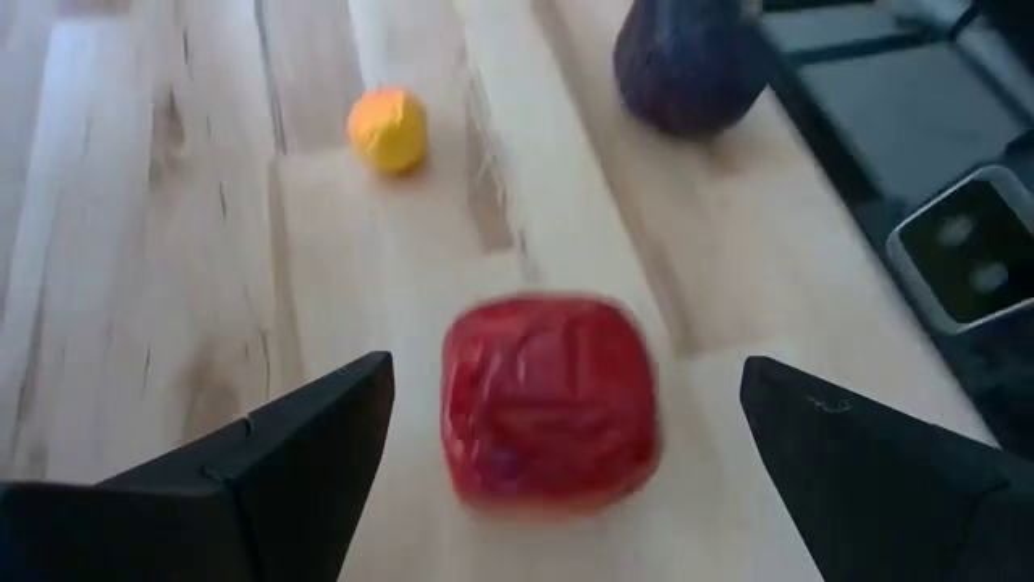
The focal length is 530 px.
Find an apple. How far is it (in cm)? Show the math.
Location: (550, 401)
Opposite edges: (550, 295), (550, 511)
Span in the image = 511 − 295 = 216 px
Physical span ≈ 5.3 cm
Distance = focal length × physical span / span in the image = 530 × 5.3 / 216 = 13.0 cm
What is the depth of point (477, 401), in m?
0.12
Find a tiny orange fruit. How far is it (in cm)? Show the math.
Location: (391, 131)
Opposite edges: (387, 88), (387, 175)
Span in the image = 175 − 88 = 87 px
Physical span ≈ 3.2 cm
Distance = focal length × physical span / span in the image = 530 × 3.2 / 87 = 19.5 cm
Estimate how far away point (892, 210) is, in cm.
21.3
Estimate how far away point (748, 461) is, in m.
0.17
